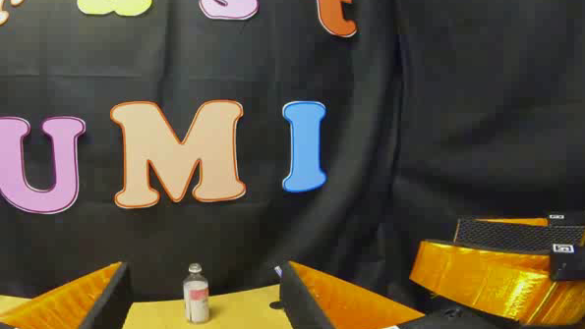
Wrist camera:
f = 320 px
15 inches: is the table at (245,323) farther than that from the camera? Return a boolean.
True
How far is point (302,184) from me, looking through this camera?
~35.9 inches.
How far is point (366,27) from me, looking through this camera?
~37.3 inches.
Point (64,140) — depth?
~25.1 inches.
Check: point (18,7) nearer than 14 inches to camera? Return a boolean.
False
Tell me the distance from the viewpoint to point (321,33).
~35.3 inches.
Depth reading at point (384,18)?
~38.2 inches.
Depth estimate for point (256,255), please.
~34.9 inches.
